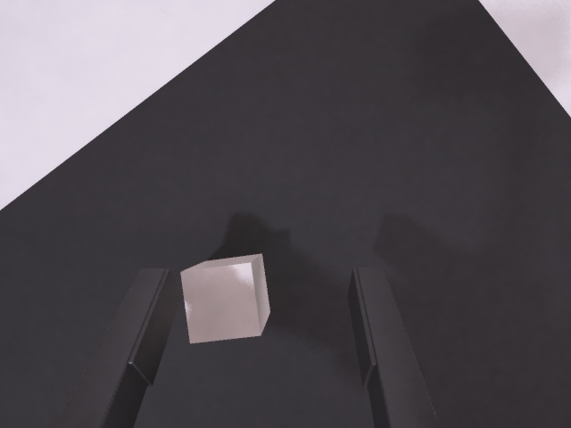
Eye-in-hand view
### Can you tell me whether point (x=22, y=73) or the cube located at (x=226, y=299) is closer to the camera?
cube located at (x=226, y=299)

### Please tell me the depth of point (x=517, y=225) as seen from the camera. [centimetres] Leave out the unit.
13.9

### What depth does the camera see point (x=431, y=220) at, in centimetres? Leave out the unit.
14.2

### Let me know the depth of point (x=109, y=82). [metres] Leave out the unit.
0.156

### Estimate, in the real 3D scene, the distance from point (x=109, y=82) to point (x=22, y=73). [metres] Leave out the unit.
0.049

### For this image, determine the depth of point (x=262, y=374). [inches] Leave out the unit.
5.8

